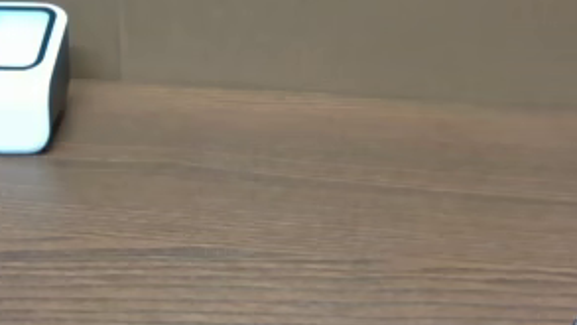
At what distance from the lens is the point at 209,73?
63.7 centimetres

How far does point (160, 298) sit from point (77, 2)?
355 mm

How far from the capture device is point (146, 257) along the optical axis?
40.1cm

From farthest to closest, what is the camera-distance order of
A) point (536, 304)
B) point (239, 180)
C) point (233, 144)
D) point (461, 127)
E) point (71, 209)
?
1. point (461, 127)
2. point (233, 144)
3. point (239, 180)
4. point (71, 209)
5. point (536, 304)

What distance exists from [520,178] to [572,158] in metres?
0.069

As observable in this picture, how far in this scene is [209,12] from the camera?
1.989 ft

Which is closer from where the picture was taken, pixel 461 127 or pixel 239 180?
pixel 239 180

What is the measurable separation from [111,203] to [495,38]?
391 mm

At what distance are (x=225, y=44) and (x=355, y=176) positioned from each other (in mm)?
207

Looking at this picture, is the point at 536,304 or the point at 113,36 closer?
the point at 536,304

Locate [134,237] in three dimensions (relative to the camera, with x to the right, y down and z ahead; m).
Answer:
(-0.101, 0.048, 0.416)

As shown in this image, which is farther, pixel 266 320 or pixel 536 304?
pixel 536 304

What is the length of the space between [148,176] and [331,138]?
16.3 centimetres

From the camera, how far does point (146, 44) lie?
0.623 m

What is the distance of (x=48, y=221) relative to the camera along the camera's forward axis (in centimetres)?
42.4

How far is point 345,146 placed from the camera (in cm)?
54.5

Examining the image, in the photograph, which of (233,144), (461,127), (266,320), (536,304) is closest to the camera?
(266,320)

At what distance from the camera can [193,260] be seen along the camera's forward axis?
400 millimetres

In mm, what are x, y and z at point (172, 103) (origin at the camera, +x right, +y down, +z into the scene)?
(-111, -56, 598)

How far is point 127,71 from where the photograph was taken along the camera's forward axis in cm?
63.8

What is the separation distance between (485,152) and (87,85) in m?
0.379

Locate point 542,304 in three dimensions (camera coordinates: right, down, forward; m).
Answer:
(0.148, 0.083, 0.391)

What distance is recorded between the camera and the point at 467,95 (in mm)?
644
